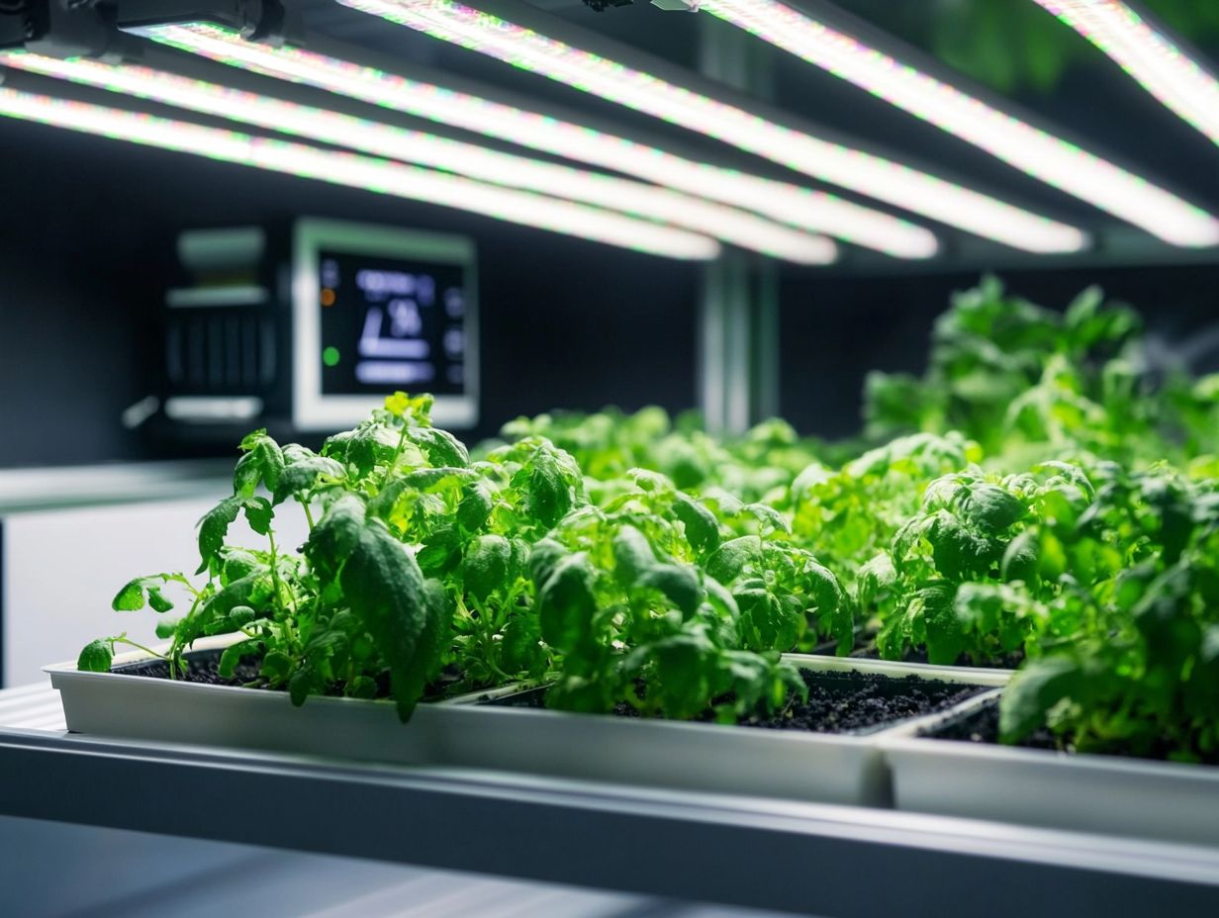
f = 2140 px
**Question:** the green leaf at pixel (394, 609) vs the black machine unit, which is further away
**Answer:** black machine unit

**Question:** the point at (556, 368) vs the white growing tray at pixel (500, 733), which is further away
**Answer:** point at (556, 368)

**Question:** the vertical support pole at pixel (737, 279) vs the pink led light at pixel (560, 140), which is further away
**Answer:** vertical support pole

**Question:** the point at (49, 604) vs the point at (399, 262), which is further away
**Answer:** point at (399, 262)

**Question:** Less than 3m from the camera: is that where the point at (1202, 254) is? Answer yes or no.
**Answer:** yes

